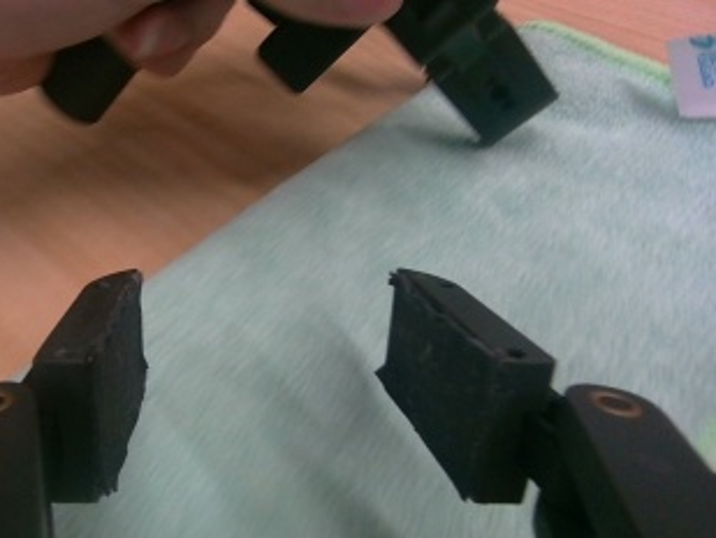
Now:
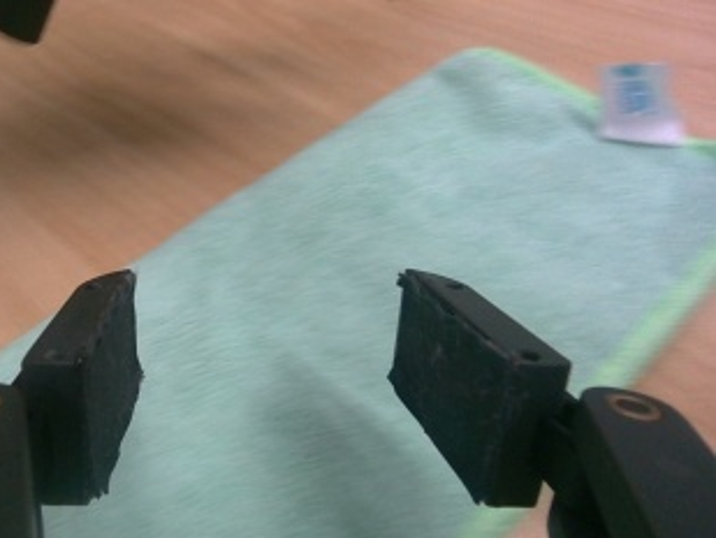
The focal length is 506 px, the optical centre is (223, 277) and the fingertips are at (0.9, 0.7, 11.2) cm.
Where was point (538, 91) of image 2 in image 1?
[599, 69]
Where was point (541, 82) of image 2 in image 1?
[600, 57]
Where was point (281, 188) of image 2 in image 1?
[301, 196]
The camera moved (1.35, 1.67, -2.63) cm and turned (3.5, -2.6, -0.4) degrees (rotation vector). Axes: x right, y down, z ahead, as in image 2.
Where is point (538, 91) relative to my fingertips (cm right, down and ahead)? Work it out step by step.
In image 1: (599, 69)
Lens distortion: small
With the camera's turn undone = (599, 69) rotated by (-3.5, 2.6, 0.4) degrees = (628, 100)
Shift in x = 628 - 538 = 90 px
Pixels from centre = 628 - 223 = 405 px
Depth = (focal length * move right - pixels from centre * move ahead) / shift = (506 * 1.35 - 405 * (-2.63)) / 90 = (683.1 - (-1065.15)) / 90 = 1748.25 / 90 = 19.4 cm
Right of the camera = (x - centre x) * depth / focal length = (538 - 223) * 19.4 / 506 = 12.1 cm
Down from the camera = (y - centre y) * depth / focal length = (91 - 277) * 19.4 / 506 = -7.1 cm
Offset = (right, down, depth) - fingertips = (12.1, -7.1, 19.4) - (0.9, 0.7, 11.2) = (11.2, -7.8, 8.2) cm
Is that point where the fingertips would close? no
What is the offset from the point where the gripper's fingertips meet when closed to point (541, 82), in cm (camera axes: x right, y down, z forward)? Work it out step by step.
In image 1: (600, 57)
Lens distortion: small
With the camera's turn undone = (600, 57) rotated by (-3.5, 2.6, 0.4) degrees = (628, 89)
Shift in x = 628 - 541 = 87 px
Pixels from centre = 628 - 223 = 405 px
Depth = (focal length * move right - pixels from centre * move ahead) / shift = (506 * 1.35 - 405 * (-2.63)) / 87 = (683.1 - (-1065.15)) / 87 = 1748.25 / 87 = 20.1 cm
Right of the camera ≈ 12.8 cm
Down from the camera ≈ -7.9 cm
Offset = (right, down, depth) - fingertips = (12.8, -7.9, 20.1) - (0.9, 0.7, 11.2) = (11.9, -8.6, 8.9) cm
Is that point where the fingertips would close? no
